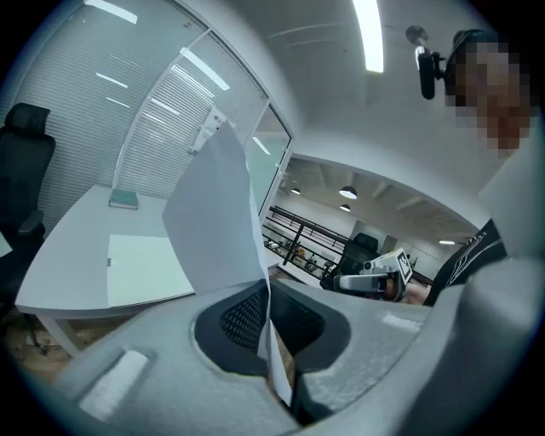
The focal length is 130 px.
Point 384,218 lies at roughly 4572 millimeters from the camera.
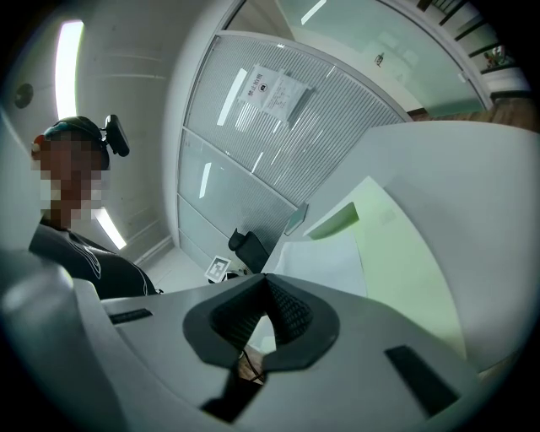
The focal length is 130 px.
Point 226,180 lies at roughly 1364 millimeters from the camera.
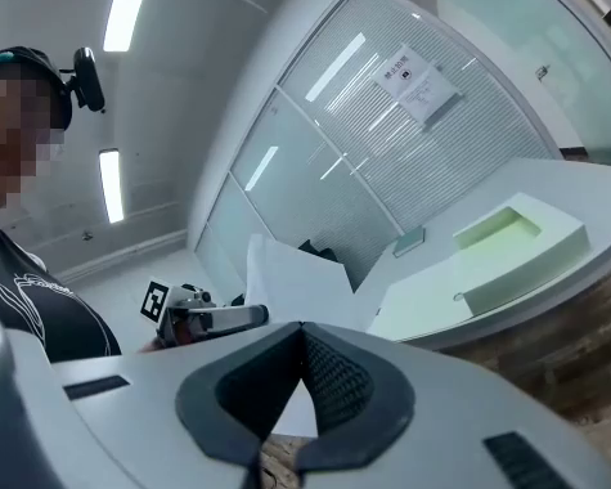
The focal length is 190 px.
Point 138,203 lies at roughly 2842 millimeters from the camera.
